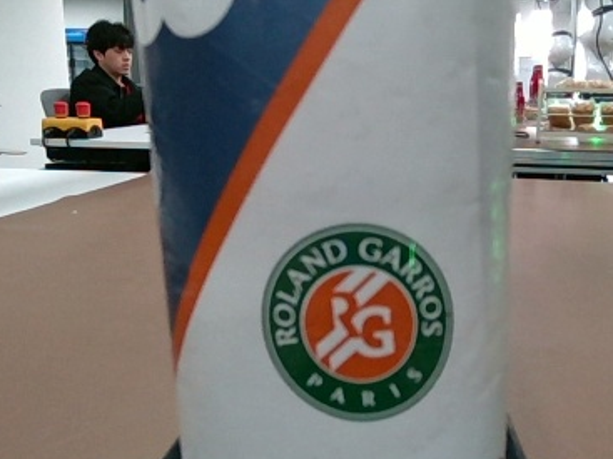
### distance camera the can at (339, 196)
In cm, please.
I'd say 9.7 cm.

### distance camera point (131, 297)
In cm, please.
I'd say 50.4 cm.

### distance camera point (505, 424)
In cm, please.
I'd say 11.9 cm.

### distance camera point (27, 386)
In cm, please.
I'd say 36.3 cm.

